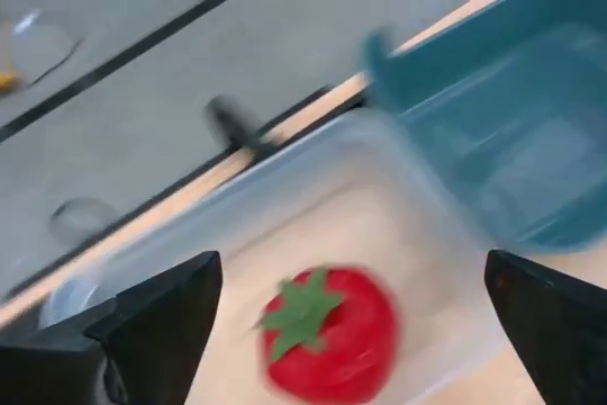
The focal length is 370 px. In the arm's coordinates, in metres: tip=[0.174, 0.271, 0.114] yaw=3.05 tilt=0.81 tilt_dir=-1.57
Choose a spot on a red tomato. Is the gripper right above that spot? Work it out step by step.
Red tomato: pixel (328, 331)
Going straight down, the gripper lands at: (356, 305)
Gap right in the image ≈ -0.013 m
Gap up in the image ≈ -0.010 m
Image right, in the arm's axes = (cos(yaw), sin(yaw)) = (cos(3.05), sin(3.05)) = (-0.996, 0.091)
Image up, in the arm's axes = (-sin(yaw), cos(yaw)) = (-0.091, -0.996)
Move = gap right * image right + gap up * image up = -0.013 * (-0.996, 0.091) + (-0.010) * (-0.091, -0.996) = (0.014, 0.009) m
New position = tip + move = (0.174, 0.271) + (0.014, 0.009) = (0.188, 0.280) m
Length of the move = sqrt(0.014^2 + 0.009^2) = 0.017 m
Lined up (within 0.02 m)? 0.017 < 0.02, so yes
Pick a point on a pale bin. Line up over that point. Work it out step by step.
Pale bin: pixel (429, 214)
Going straight down, the gripper lands at: (356, 305)
Gap right in the image ≈ 0.048 m
Gap up in the image ≈ 0.066 m
Image right, in the arm's axes = (cos(yaw), sin(yaw)) = (cos(3.05), sin(3.05)) = (-0.996, 0.091)
Image up, in the arm's axes = (-sin(yaw), cos(yaw)) = (-0.091, -0.996)
Move = gap right * image right + gap up * image up = 0.048 * (-0.996, 0.091) + 0.066 * (-0.091, -0.996) = (-0.054, -0.061) m
New position = tip + move = (0.174, 0.271) + (-0.054, -0.061) = (0.120, 0.210) m
Length of the move = sqrt((-0.054)^2 + (-0.061)^2) = 0.081 m
Lined up before moving (within 0.02 m)? 0.081 >= 0.02, so no
